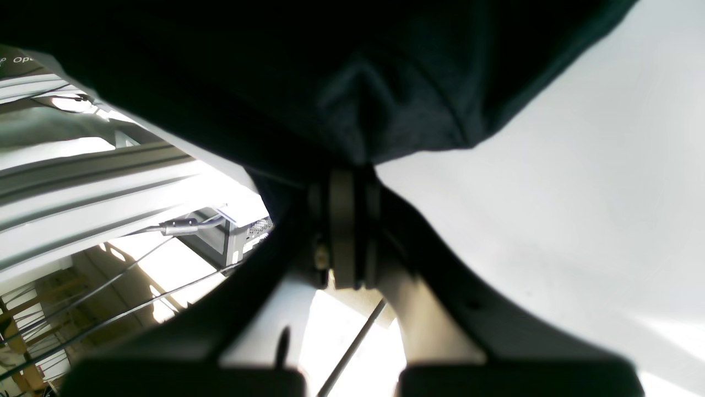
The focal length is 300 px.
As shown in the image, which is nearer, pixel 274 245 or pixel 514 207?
pixel 274 245

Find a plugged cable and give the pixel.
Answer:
[178,229]

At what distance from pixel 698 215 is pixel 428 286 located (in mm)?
127

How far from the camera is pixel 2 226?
0.20 metres

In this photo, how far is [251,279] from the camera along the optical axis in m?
0.07

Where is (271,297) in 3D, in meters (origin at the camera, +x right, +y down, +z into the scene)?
(-0.017, 0.020, 0.062)

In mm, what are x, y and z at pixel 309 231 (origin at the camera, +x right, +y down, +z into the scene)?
(-12, 9, 86)

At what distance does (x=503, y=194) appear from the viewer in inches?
5.88

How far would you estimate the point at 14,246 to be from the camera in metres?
0.21

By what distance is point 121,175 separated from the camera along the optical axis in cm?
25.6

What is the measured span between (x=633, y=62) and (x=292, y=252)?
0.447 ft

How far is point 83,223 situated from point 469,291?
30.4cm

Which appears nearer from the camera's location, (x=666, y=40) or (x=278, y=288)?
(x=278, y=288)

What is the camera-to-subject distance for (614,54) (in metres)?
0.11

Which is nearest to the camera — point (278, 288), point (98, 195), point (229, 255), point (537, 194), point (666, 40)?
point (278, 288)

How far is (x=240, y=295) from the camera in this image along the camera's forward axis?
0.201 feet

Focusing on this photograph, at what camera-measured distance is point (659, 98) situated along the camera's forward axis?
0.356ft

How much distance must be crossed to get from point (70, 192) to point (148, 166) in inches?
2.31
